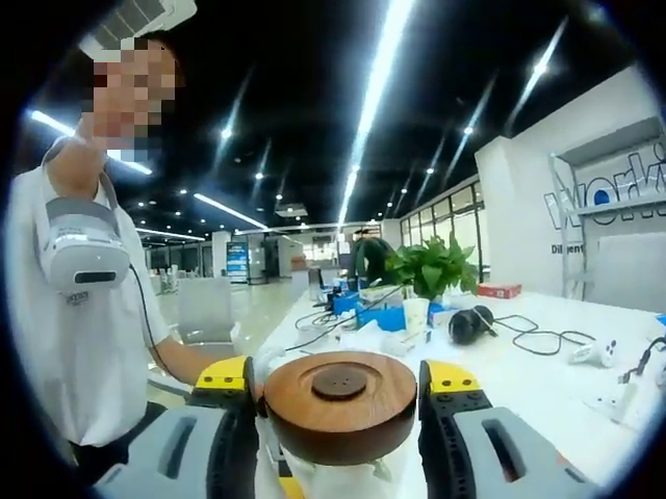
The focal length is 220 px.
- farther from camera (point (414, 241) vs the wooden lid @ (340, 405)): Point (414, 241).
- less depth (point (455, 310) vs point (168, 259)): Point (455, 310).
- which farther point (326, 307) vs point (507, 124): Point (507, 124).
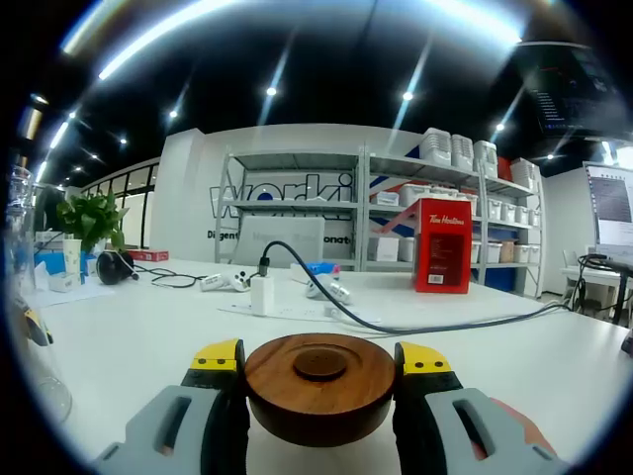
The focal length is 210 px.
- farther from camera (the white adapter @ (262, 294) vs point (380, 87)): Point (380, 87).
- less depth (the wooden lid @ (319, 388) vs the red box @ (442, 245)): The wooden lid.
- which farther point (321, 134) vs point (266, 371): Point (321, 134).
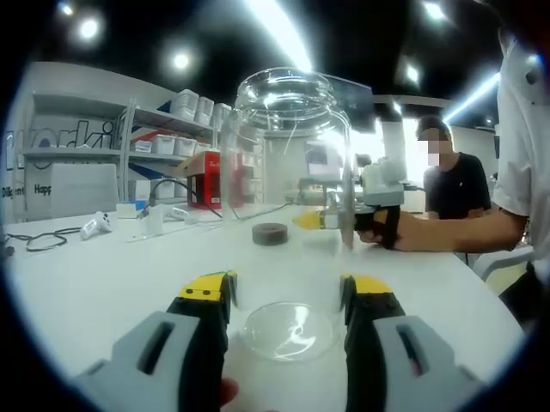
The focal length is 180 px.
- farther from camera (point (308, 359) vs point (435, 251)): Point (435, 251).
